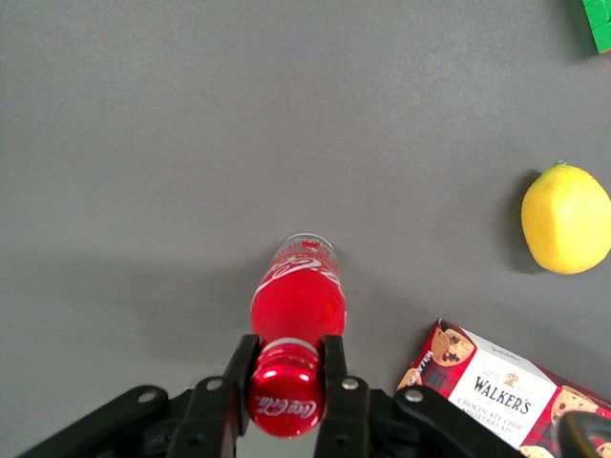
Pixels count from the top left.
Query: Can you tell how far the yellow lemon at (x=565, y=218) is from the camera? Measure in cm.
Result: 25.6 cm
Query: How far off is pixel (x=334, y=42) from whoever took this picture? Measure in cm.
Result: 27.6 cm
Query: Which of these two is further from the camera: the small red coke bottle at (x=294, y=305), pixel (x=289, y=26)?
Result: pixel (x=289, y=26)
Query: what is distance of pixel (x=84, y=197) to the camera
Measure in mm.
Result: 290 mm
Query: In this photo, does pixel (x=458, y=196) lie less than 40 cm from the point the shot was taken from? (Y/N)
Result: Y
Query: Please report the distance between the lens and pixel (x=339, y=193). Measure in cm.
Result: 29.5 cm
